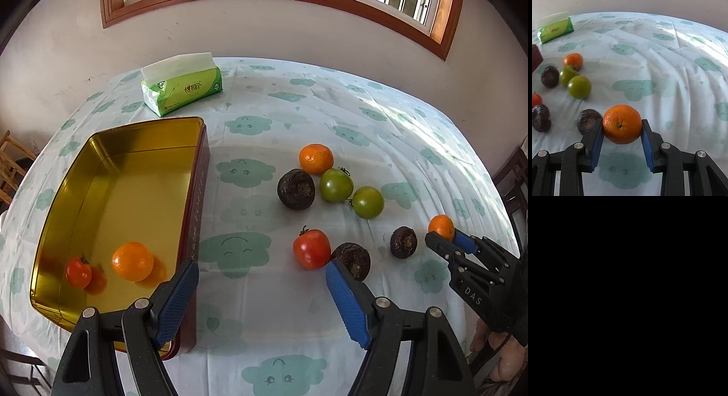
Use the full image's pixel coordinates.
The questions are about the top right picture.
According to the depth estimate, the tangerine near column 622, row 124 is 101 mm from the camera.
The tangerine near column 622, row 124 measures 36 mm across.
